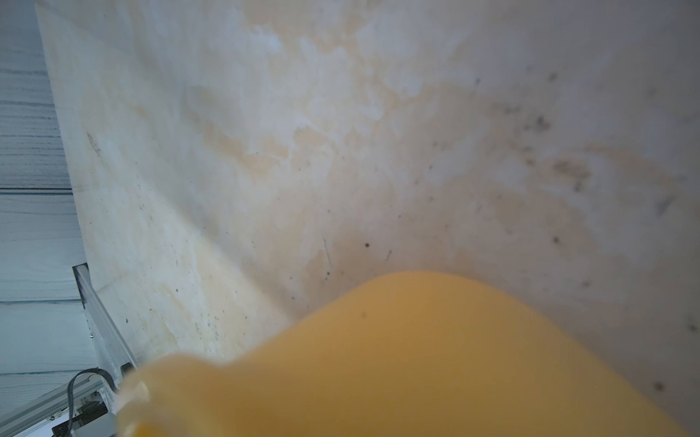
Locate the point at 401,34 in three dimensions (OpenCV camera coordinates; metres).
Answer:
(0.015, -0.048, 0.065)

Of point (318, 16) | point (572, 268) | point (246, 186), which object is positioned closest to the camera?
point (572, 268)

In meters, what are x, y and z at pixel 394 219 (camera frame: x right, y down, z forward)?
(0.015, -0.003, 0.077)

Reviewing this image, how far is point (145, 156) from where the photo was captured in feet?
0.570

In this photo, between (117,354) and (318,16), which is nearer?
(318,16)

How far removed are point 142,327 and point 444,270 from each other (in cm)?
34.9

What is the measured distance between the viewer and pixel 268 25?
8.9 centimetres

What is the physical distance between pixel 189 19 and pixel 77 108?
22.7 centimetres

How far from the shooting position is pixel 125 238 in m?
0.244

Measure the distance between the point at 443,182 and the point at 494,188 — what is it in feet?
0.040

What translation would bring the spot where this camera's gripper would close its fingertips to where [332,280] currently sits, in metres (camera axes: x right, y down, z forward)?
(-0.006, -0.032, 0.002)

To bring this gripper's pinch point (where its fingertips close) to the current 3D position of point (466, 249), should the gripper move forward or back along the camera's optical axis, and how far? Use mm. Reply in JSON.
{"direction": "back", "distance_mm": 29}

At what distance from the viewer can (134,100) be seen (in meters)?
0.165

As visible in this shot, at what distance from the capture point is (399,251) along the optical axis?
7.8 cm

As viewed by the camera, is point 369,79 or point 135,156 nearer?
point 369,79

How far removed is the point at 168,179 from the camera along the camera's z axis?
0.529 feet

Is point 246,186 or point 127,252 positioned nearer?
point 246,186

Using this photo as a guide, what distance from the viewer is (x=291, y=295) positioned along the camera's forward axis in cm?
11.4

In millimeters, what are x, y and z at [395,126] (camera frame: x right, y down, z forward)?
(14, -28, 71)

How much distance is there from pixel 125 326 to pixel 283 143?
38.1 cm

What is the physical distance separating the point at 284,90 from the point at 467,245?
0.262 feet

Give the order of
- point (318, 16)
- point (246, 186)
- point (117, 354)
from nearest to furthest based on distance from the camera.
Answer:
1. point (318, 16)
2. point (246, 186)
3. point (117, 354)

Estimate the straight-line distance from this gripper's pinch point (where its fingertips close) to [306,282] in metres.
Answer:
0.036

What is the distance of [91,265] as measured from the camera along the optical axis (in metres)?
0.364

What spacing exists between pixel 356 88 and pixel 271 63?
0.130 ft

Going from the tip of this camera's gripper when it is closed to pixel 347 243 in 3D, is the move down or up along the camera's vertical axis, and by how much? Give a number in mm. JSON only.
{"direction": "up", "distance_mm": 46}

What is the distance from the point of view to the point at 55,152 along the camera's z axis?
34.1 cm
